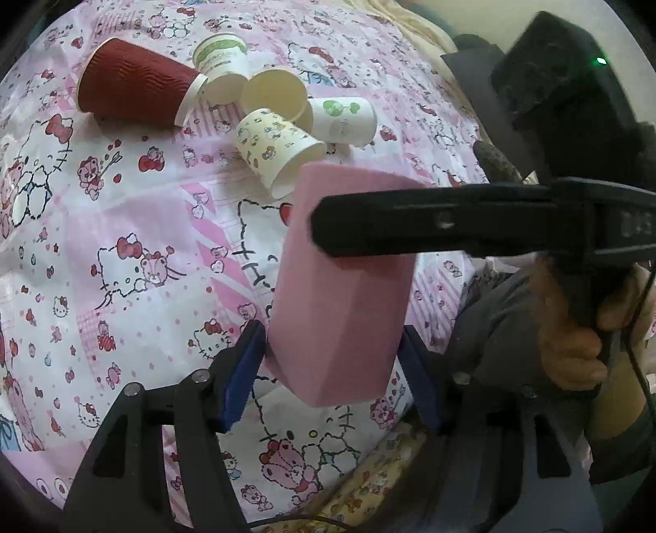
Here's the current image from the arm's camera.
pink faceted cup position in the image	(x=345, y=295)
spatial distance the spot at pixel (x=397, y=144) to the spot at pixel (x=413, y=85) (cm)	30.8
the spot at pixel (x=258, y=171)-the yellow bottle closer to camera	Yellow bottle not found.
